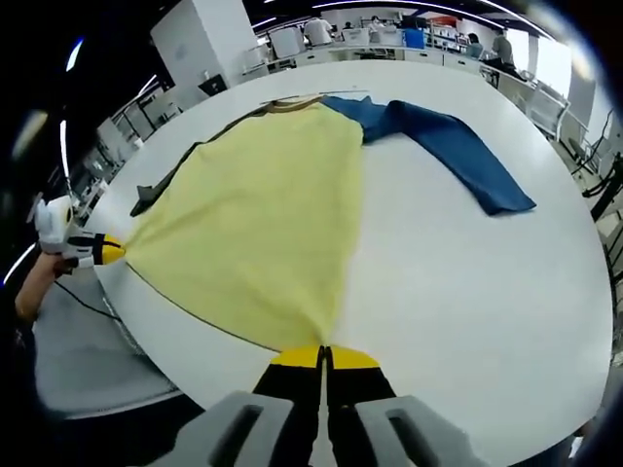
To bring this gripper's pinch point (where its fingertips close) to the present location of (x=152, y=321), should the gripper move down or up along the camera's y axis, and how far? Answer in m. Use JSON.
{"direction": "down", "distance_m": 0.024}

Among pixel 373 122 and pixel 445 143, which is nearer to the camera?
pixel 445 143

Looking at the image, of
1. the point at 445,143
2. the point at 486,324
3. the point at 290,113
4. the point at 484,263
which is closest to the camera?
the point at 486,324

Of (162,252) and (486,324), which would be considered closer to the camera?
(486,324)

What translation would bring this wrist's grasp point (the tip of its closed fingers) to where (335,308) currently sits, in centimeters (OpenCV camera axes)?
(-0.2, -1.6, 0.6)

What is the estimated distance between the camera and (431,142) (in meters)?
0.208

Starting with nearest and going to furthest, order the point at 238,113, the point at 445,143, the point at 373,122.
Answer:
the point at 445,143 < the point at 373,122 < the point at 238,113

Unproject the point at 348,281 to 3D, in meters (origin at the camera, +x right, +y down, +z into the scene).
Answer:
(0.019, 0.022, 0.142)

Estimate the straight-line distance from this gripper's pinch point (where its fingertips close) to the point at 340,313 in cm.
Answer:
1.4

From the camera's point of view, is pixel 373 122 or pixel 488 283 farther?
pixel 373 122

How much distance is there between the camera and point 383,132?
22.5 cm

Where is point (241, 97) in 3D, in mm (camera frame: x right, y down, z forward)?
(-298, -573, 569)

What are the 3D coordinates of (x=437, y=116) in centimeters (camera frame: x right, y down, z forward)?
(17.1, -19.9, 22.0)

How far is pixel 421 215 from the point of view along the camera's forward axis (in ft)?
0.519

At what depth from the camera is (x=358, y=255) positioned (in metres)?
0.151

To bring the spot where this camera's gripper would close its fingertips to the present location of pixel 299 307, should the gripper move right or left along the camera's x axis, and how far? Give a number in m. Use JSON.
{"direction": "left", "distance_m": 0.027}

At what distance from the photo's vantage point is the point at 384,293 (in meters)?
0.134

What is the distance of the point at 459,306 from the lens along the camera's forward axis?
0.115 metres

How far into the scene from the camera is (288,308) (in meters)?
0.138

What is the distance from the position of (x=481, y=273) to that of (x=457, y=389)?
0.282 ft

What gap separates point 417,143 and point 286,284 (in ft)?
0.738

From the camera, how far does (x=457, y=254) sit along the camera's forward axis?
0.438 feet

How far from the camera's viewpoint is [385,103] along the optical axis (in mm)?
289

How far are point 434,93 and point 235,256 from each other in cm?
49.7

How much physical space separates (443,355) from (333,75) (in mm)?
729

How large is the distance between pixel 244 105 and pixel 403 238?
24.09 inches

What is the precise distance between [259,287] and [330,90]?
46.5 cm
